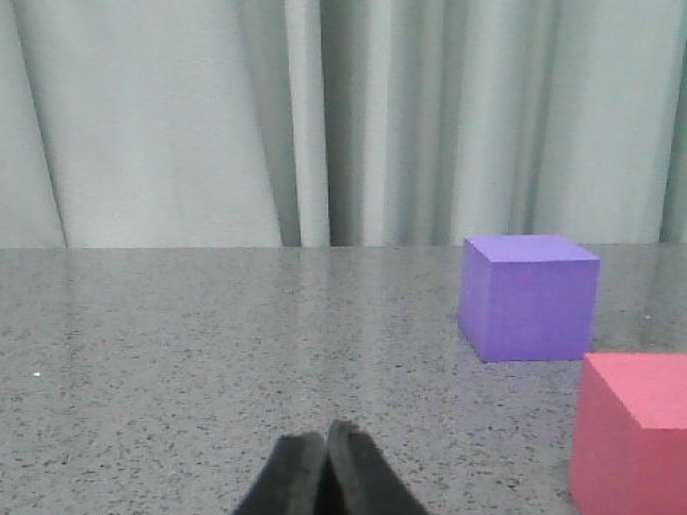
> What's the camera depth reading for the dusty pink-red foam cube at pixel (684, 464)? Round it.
0.22m
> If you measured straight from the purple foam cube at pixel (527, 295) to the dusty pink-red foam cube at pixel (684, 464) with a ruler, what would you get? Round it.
0.18m
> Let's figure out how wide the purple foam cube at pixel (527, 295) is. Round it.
0.08m
